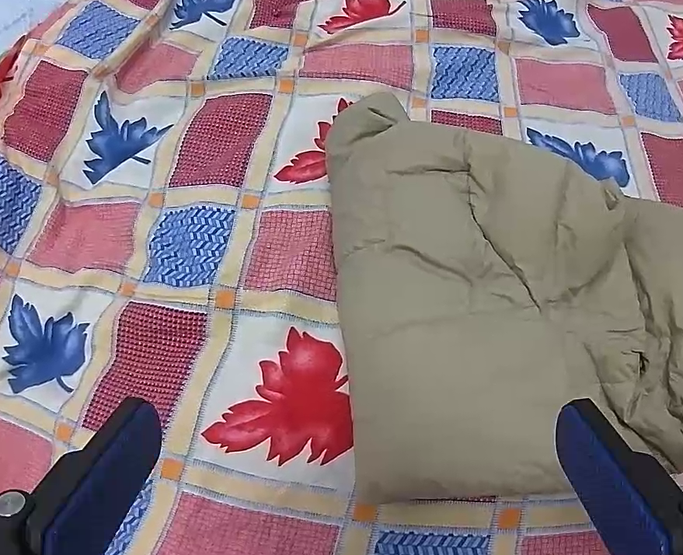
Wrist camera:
Please tell me the depth of point column 413, row 446 as seen from the camera. Give it in inches. Tell me briefly.
=> Roughly 13.0 inches.
Is the distance from the camera to point column 445, row 301 smaller than the distance from the camera to point column 658, row 86?
=> yes
Camera-wise, point column 99, row 318 or point column 508, row 218, which is closer? Tell me briefly.
=> The nearer one is point column 508, row 218.
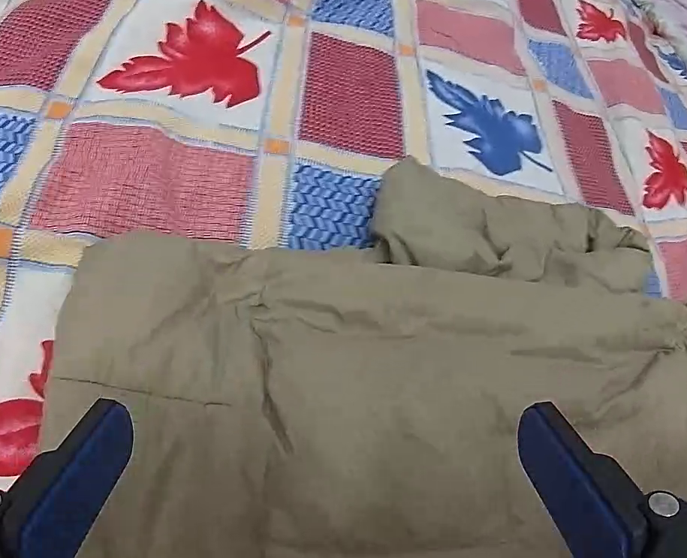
Please tell me the depth of point column 340, row 64 as seen from the camera. Give it in inches. Tell me briefly.
=> Roughly 10.3 inches.
Is the distance from the camera to point column 118, row 541 smaller than the distance from the camera to point column 53, row 88?
=> yes
Camera-wise, point column 655, row 437 or point column 166, row 483, which is closer? Tell me briefly.
=> The nearer one is point column 166, row 483.
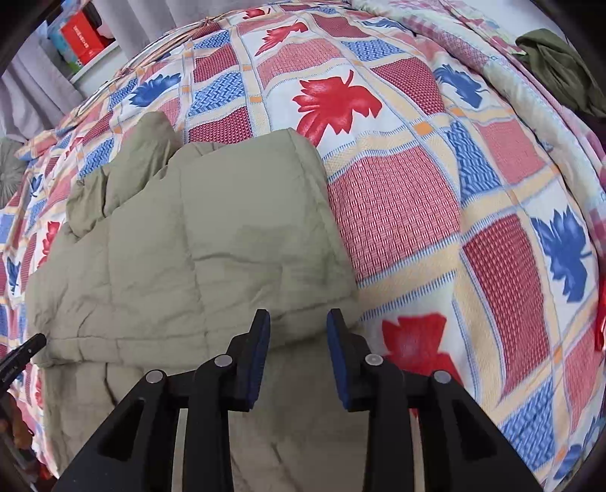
Please tell me the depth of point column 477, row 166 as seen from the camera. Give it in inches. Tell me briefly.
=> Roughly 6.4 inches.
Is the distance from the camera to point column 352, row 71 smaller than the distance from the camera to point column 355, row 215?
=> no
Camera-wise, point column 456, row 298 or point column 149, row 166, which is closer? Tell me briefly.
=> The nearer one is point column 456, row 298.
